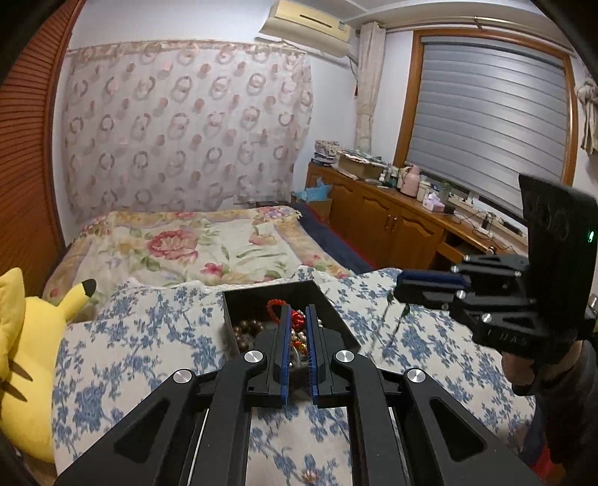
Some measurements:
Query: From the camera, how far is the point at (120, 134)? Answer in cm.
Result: It's roughly 123.1 cm from the lens.
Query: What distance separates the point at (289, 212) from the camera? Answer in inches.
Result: Roughly 57.5 in from the viewpoint.
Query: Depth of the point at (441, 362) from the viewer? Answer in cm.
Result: Roughly 28.2 cm from the viewpoint.
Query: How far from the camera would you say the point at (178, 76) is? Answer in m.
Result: The camera is 1.234 m from the point at (178, 76).
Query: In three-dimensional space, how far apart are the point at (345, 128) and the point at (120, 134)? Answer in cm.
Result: Estimated: 218.3 cm.
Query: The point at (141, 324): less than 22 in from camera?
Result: yes
